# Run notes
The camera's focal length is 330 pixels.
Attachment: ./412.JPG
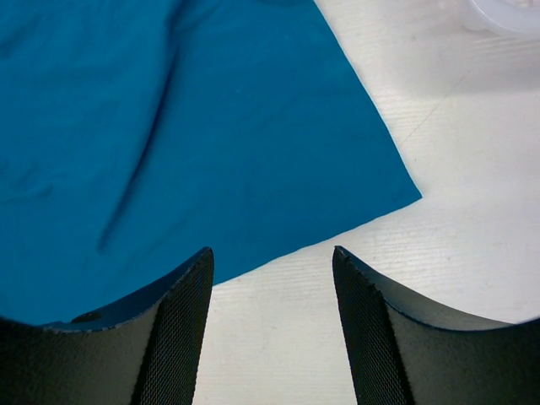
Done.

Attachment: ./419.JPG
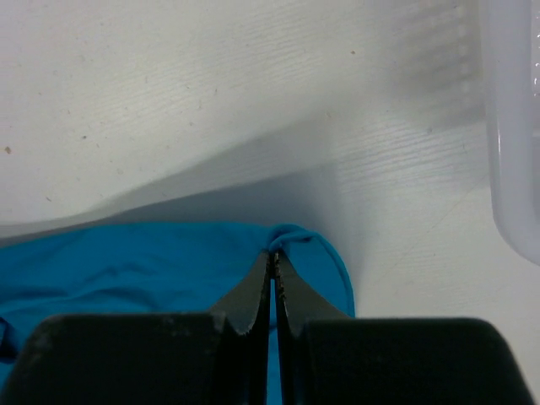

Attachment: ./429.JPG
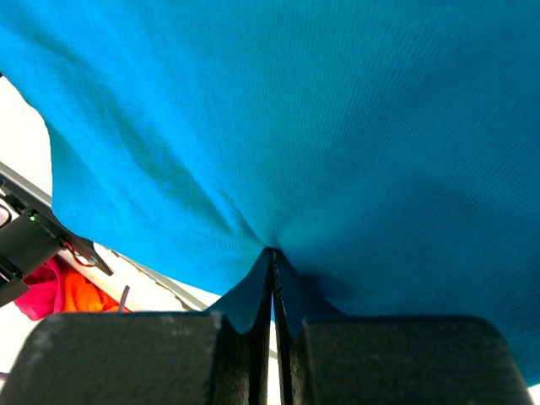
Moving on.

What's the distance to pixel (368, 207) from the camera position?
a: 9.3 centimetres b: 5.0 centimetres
a
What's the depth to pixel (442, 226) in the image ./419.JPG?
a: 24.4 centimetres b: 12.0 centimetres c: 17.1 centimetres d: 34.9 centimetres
a
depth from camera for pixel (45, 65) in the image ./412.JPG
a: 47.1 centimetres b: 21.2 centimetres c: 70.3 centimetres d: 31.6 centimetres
d
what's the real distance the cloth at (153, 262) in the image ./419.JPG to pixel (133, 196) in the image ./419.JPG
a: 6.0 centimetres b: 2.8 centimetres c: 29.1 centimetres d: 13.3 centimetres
a
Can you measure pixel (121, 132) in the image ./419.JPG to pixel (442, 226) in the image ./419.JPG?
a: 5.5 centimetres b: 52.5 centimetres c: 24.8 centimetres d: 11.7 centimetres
c
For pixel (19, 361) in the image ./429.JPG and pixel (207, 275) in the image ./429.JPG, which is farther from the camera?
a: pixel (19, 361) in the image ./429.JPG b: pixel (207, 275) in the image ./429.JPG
b
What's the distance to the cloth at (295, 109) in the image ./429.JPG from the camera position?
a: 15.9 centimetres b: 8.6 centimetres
b
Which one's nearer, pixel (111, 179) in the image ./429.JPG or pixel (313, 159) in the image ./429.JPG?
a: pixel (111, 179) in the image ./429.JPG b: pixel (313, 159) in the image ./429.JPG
b
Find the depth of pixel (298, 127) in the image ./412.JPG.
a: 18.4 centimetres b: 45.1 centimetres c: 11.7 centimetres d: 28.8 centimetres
d
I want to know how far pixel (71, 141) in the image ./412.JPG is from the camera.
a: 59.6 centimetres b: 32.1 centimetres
b
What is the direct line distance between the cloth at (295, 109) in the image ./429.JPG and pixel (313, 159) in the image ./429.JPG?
1.5 centimetres
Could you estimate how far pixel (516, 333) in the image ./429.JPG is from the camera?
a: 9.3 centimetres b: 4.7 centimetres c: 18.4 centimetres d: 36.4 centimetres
a
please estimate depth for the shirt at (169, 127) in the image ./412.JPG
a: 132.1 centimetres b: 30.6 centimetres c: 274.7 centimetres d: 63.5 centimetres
b
